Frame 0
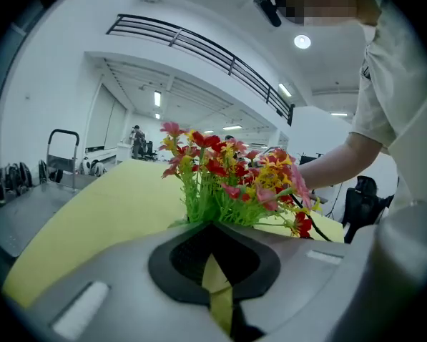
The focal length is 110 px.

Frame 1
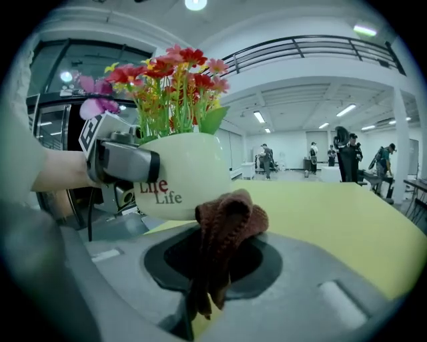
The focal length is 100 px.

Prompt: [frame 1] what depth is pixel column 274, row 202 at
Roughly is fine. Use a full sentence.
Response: Pixel column 274, row 202 sits 0.4 m from the camera.

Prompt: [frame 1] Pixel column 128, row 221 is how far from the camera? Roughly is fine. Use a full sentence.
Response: From where the picture was taken, pixel column 128, row 221 is about 1.5 m away.

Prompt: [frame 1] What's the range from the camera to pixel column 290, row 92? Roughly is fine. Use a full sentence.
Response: The distance between the lens and pixel column 290, row 92 is 1.9 m.

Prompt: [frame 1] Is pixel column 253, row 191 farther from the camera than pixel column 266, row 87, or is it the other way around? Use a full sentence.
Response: Out of pixel column 253, row 191 and pixel column 266, row 87, the one further from the camera is pixel column 266, row 87.

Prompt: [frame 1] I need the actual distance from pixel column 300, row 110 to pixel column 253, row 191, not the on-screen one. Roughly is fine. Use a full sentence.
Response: The actual distance between pixel column 300, row 110 and pixel column 253, row 191 is close to 4.4 m.

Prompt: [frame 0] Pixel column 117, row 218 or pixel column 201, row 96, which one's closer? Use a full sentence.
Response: Of pixel column 201, row 96 and pixel column 117, row 218, the camera is closer to pixel column 117, row 218.

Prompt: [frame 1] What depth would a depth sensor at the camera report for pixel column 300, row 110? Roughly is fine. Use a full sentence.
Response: As far as I can tell, pixel column 300, row 110 is 2.7 m from the camera.

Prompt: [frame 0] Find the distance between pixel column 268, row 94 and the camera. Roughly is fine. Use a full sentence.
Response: The distance from the camera to pixel column 268, row 94 is 2.9 m.

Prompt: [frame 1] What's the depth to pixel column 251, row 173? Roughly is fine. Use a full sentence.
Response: The distance from the camera to pixel column 251, row 173 is 4.5 m.

